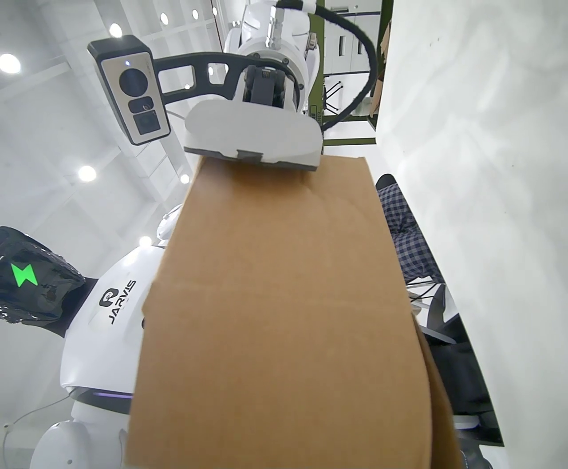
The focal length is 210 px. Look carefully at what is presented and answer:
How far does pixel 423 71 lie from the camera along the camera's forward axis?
0.996 ft

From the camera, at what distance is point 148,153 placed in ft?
14.028

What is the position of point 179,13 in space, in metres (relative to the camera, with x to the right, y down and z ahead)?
(-2.353, -4.923, 4.493)

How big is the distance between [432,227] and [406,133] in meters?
0.184

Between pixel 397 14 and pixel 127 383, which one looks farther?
pixel 397 14

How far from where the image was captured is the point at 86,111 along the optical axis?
348.1cm

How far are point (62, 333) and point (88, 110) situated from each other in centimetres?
490.3

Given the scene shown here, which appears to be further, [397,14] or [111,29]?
[111,29]

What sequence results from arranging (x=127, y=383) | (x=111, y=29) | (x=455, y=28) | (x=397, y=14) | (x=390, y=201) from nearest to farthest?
1. (x=455, y=28)
2. (x=127, y=383)
3. (x=397, y=14)
4. (x=390, y=201)
5. (x=111, y=29)

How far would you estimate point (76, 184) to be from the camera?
10.889 feet

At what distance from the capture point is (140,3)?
3608 millimetres

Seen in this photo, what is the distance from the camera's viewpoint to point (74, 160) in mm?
3308

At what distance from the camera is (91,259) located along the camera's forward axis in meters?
3.407

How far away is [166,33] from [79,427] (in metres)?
6.271

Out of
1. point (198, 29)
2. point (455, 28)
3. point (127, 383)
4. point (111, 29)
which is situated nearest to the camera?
point (455, 28)

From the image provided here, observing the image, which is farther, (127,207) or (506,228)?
(127,207)

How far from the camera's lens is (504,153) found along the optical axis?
18.2 centimetres

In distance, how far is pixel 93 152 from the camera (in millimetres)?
3588

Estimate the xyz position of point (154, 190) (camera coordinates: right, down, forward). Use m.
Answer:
(-2.639, -0.738, 4.348)

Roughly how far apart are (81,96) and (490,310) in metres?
5.466

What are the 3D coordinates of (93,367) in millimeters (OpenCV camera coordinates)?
(-275, 208, 285)

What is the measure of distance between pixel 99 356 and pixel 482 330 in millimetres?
504

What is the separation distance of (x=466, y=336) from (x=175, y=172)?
5.514 meters
